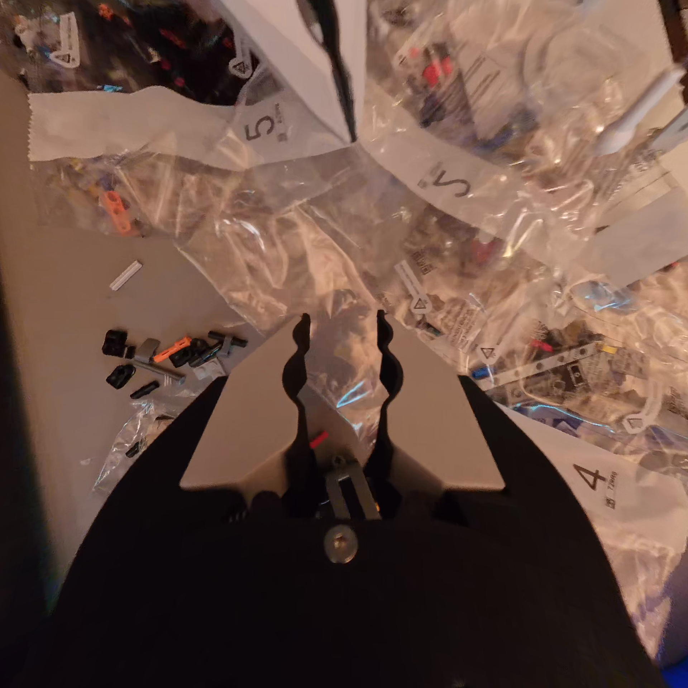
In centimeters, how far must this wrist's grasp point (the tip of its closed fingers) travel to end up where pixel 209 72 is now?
17.6

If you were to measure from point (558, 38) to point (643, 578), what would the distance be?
0.363m

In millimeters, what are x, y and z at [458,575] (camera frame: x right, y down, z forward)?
(18, 37, 46)

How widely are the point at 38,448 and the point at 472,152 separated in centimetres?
33.2

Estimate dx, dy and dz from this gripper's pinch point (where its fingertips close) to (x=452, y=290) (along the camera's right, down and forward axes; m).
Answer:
(0.072, -0.021, 0.040)

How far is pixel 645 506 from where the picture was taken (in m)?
0.180

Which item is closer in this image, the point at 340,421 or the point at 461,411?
the point at 461,411

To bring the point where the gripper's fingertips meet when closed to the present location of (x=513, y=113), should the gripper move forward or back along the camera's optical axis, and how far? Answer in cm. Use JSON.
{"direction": "forward", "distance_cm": 4.9}

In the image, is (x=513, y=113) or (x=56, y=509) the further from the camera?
(x=513, y=113)

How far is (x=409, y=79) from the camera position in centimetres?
19.9

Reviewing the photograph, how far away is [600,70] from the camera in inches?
8.20

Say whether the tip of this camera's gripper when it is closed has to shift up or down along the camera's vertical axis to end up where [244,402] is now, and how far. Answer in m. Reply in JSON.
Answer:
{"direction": "down", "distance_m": 0.032}

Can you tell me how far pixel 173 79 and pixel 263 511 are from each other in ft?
0.805

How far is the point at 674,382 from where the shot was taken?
7.39 inches

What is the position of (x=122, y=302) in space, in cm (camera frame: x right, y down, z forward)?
(-14.2, -2.6, 18.4)

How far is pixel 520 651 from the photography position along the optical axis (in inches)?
1.53

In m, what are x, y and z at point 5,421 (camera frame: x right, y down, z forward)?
(-0.196, 0.045, 0.167)

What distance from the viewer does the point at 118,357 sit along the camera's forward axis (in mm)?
177

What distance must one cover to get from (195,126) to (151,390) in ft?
0.529

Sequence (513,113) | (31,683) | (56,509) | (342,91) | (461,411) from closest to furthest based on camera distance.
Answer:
(31,683) → (461,411) → (342,91) → (56,509) → (513,113)

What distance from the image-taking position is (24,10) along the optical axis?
0.176 meters

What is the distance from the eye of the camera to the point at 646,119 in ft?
0.717

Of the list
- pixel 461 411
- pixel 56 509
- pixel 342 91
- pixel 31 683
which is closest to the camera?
pixel 31 683

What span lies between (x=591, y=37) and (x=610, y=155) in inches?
3.97

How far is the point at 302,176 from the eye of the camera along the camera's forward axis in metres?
0.189

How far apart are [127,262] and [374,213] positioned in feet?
0.539
